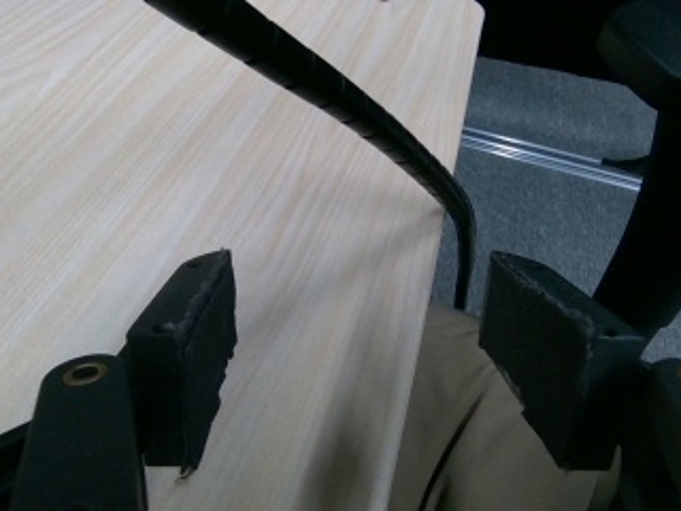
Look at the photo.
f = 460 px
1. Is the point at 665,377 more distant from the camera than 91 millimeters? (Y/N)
N.
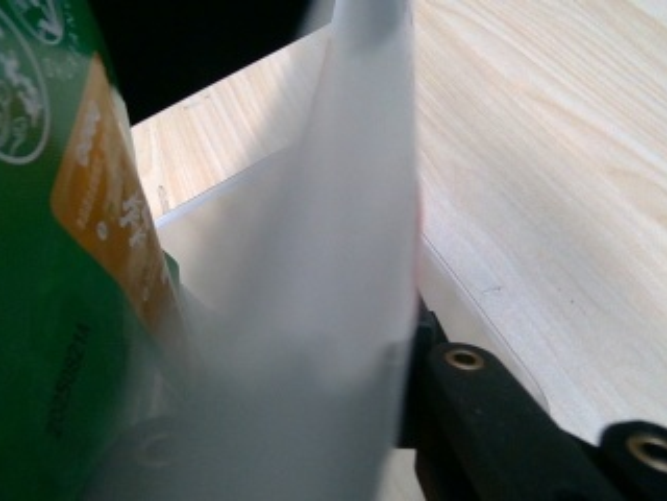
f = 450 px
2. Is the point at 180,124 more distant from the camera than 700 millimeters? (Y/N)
N.
